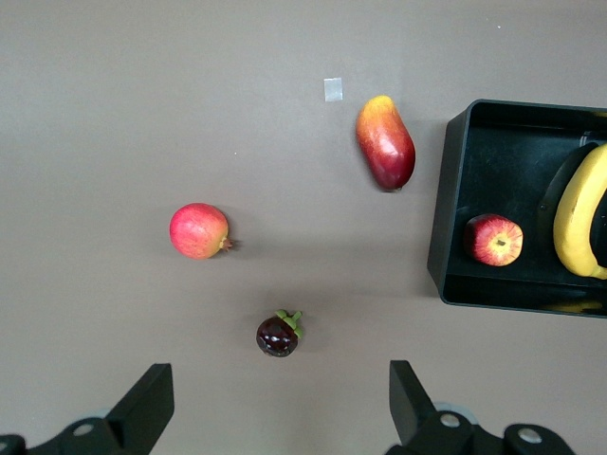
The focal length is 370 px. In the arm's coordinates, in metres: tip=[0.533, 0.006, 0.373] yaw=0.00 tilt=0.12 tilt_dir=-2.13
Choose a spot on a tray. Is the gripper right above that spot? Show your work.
Tray: pixel (453, 209)
Going straight down, the gripper lands at: (316, 224)
Offset right in the picture ≈ 0.164 m
Offset up in the picture ≈ 0.034 m
Picture right, in the arm's axes = (cos(yaw), sin(yaw)) = (cos(0.00), sin(0.00)) = (1.000, 0.000)
Picture up, in the arm's axes = (-sin(yaw), cos(yaw)) = (0.000, 1.000)
Move = offset right × picture right + offset up × picture up = 0.164 × (1.000, 0.000) + 0.034 × (0.000, 1.000) = (0.164, 0.034) m
New position = tip + move = (0.533, 0.006) + (0.164, 0.034) = (0.697, 0.040) m
Distance to move = √(0.164² + 0.034²) = 0.167 m
Lined up (within 0.02 m)? 0.167 ≥ 0.02, so no
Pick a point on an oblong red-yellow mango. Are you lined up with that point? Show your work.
Oblong red-yellow mango: pixel (386, 141)
Going straight down, the gripper lands at: (316, 224)
Offset right in the picture ≈ 0.091 m
Offset up in the picture ≈ 0.113 m
Picture right, in the arm's axes = (cos(yaw), sin(yaw)) = (cos(0.00), sin(0.00)) = (1.000, 0.000)
Picture up, in the arm's axes = (-sin(yaw), cos(yaw)) = (0.000, 1.000)
Move = offset right × picture right + offset up × picture up = 0.091 × (1.000, 0.000) + 0.113 × (0.000, 1.000) = (0.091, 0.113) m
New position = tip + move = (0.533, 0.006) + (0.091, 0.113) = (0.624, 0.119) m
Distance to move = √(0.091² + 0.113²) = 0.145 m
Lined up (within 0.02 m)? 0.145 ≥ 0.02, so no
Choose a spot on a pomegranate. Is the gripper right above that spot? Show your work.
Pomegranate: pixel (199, 230)
Going straight down, the gripper lands at: (316, 224)
Offset right in the picture ≈ -0.149 m
Offset up in the picture ≈ 0.005 m
Picture right, in the arm's axes = (cos(yaw), sin(yaw)) = (cos(0.00), sin(0.00)) = (1.000, 0.000)
Picture up, in the arm's axes = (-sin(yaw), cos(yaw)) = (0.000, 1.000)
Move = offset right × picture right + offset up × picture up = -0.149 × (1.000, 0.000) + 0.005 × (0.000, 1.000) = (-0.149, 0.005) m
New position = tip + move = (0.533, 0.006) + (-0.149, 0.005) = (0.384, 0.011) m
Distance to move = √((-0.149)² + 0.005²) = 0.149 m
Lined up (within 0.02 m)? 0.149 ≥ 0.02, so no
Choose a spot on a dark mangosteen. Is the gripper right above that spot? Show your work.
Dark mangosteen: pixel (278, 334)
Going straight down, the gripper lands at: (316, 224)
Offset right in the picture ≈ -0.053 m
Offset up in the picture ≈ -0.148 m
Picture right, in the arm's axes = (cos(yaw), sin(yaw)) = (cos(0.00), sin(0.00)) = (1.000, 0.000)
Picture up, in the arm's axes = (-sin(yaw), cos(yaw)) = (0.000, 1.000)
Move = offset right × picture right + offset up × picture up = -0.053 × (1.000, 0.000) + (-0.148) × (0.000, 1.000) = (-0.053, -0.148) m
New position = tip + move = (0.533, 0.006) + (-0.053, -0.148) = (0.480, -0.142) m
Distance to move = √((-0.053)² + (-0.148)²) = 0.157 m
Lined up (within 0.02 m)? 0.157 ≥ 0.02, so no
